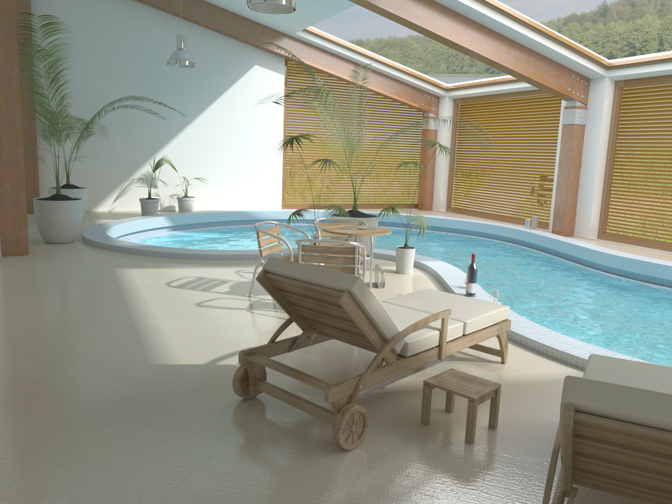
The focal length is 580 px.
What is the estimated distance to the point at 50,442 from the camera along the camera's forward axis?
288 cm

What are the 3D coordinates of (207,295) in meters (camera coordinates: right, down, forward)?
(-1.30, 0.44, 5.88)

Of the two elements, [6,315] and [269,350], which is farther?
[6,315]

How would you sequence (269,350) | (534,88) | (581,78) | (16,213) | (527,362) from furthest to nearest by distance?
1. (534,88)
2. (581,78)
3. (16,213)
4. (527,362)
5. (269,350)

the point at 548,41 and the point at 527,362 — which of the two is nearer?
the point at 527,362

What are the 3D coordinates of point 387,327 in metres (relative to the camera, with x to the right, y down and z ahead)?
(0.28, 0.40, 3.12)

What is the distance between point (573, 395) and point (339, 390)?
145cm

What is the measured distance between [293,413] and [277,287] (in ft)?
2.38

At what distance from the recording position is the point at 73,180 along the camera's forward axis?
41.0 feet

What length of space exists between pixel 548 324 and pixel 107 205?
10040mm

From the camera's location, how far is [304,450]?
290cm

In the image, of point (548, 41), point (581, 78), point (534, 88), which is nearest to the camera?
point (548, 41)

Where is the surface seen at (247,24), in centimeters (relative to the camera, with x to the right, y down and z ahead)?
(-201, -514, 1316)

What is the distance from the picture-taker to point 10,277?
20.7ft

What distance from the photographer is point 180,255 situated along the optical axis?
7767 millimetres

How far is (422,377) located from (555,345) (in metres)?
1.22

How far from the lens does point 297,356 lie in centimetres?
423

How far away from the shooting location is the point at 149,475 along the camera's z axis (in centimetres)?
263

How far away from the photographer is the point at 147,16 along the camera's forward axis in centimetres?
1256

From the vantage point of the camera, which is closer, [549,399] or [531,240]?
[549,399]

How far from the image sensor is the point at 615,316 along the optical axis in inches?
263

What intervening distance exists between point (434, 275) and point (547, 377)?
10.8 feet

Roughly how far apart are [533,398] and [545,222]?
396 inches
